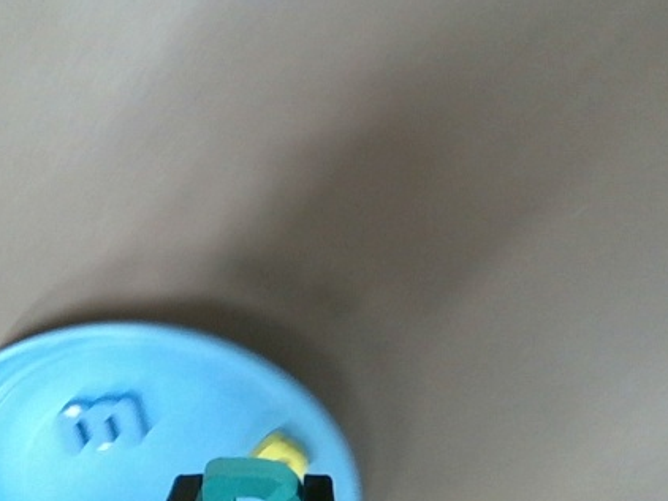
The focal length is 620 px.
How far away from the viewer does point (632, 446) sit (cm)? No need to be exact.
The depth is 31 cm.
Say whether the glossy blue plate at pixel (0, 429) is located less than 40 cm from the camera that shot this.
Yes.
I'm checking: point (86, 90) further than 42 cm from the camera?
No.
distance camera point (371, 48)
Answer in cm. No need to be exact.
It's about 23 cm away.
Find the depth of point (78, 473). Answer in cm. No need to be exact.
Close to 28 cm.
